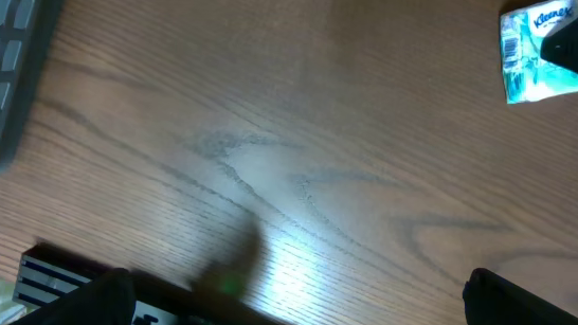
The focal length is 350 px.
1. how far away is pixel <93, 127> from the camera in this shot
Roughly 13.6 inches
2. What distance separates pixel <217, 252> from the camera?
Roughly 14.3 inches
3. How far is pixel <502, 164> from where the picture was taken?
Roughly 12.7 inches
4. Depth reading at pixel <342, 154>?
Roughly 13.1 inches
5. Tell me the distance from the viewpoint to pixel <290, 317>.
Roughly 14.6 inches
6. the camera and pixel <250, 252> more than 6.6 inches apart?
Yep
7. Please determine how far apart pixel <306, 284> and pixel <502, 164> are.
Roughly 9.0 inches
